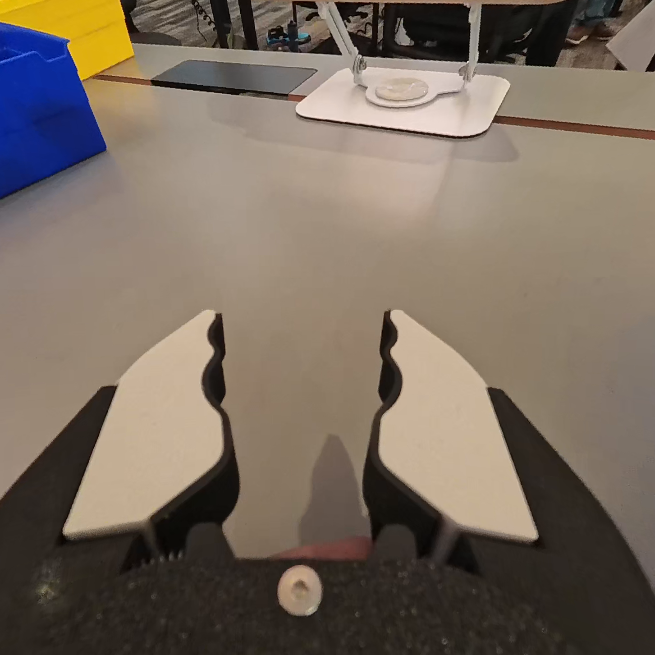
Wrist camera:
Which of the two, the spot at pixel (417,181) or the spot at pixel (326,579), is further from the camera?
=> the spot at pixel (417,181)
What's the spatial distance between the spot at pixel (408,198) and the spot at pixel (311,101)? Write numbers in words.
=> twenty-four centimetres
The spot at pixel (311,101): how much farther than the spot at pixel (565,371)? Write numbers in words.
=> twenty-six centimetres
Give me the depth of the spot at pixel (210,482). Write numbers in words.
=> seven centimetres
Between the spot at pixel (565,371) and the spot at pixel (210,482), what's the distance? Write numbers in words.
=> twenty-one centimetres
